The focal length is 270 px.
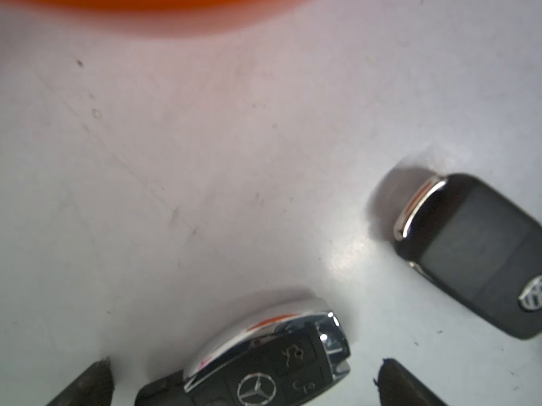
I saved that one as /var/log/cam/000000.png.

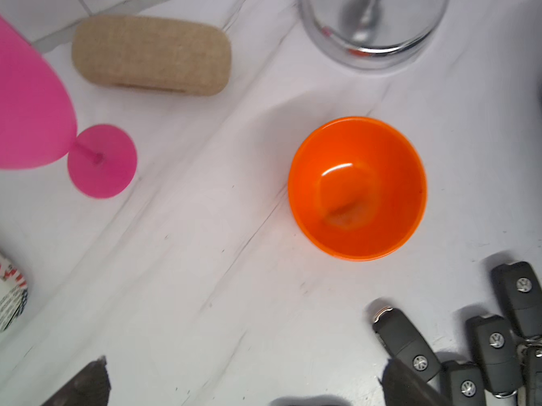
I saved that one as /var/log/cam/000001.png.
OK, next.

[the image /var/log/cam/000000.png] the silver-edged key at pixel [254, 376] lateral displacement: right 0.006 m
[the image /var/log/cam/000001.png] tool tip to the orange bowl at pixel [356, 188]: 0.216 m
